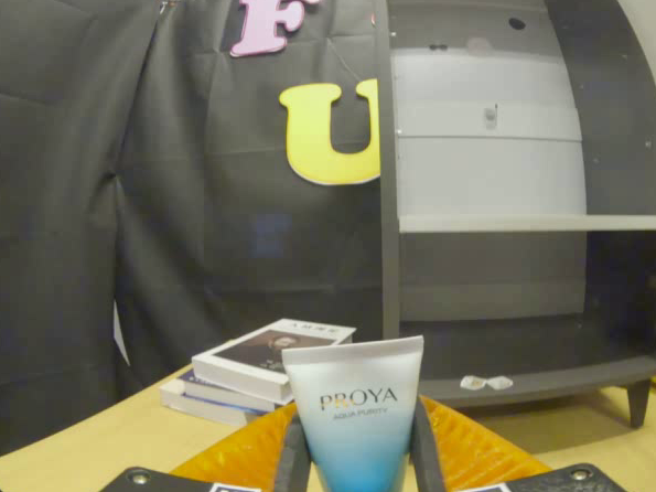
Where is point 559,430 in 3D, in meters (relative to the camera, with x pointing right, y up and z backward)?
(0.360, -0.344, -0.397)

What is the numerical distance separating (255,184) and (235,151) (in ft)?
0.447

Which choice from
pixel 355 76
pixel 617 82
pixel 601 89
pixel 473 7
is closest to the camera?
pixel 617 82

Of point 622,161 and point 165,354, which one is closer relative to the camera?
point 622,161

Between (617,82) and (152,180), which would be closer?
(617,82)

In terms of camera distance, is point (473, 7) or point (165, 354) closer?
point (473, 7)

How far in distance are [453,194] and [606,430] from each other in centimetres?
57.0

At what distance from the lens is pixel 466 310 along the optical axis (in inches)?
24.72

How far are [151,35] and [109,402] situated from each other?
147.8 cm

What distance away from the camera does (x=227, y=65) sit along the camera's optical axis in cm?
99.5

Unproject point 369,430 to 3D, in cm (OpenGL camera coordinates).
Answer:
(1.4, -7.6, -11.0)

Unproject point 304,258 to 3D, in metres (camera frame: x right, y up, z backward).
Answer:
(-0.062, -0.039, -0.934)

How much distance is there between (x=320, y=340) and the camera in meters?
0.642

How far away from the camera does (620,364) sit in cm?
32.5

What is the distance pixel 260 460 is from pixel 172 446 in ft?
1.607

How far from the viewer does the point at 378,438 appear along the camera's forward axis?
0.110 metres

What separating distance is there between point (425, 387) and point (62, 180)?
3.391 ft

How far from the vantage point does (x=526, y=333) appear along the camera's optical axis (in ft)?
1.692

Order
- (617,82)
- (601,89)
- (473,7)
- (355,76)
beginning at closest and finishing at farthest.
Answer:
(617,82) → (601,89) → (473,7) → (355,76)

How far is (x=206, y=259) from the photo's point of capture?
98.9 cm

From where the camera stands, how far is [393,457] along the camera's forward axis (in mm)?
111

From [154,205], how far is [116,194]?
148mm

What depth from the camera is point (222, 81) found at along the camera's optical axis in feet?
3.259
